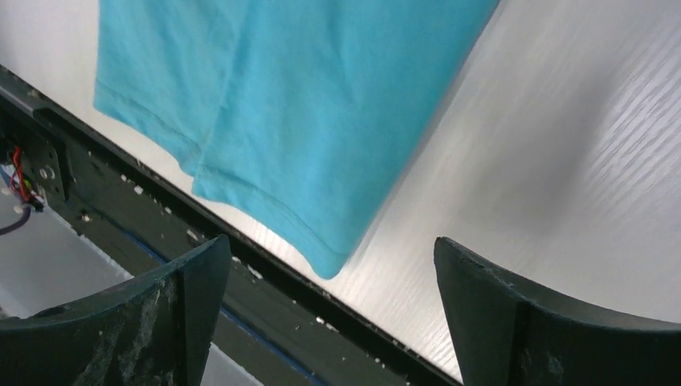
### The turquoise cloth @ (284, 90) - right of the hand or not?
no

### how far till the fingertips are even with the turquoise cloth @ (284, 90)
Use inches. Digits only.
3

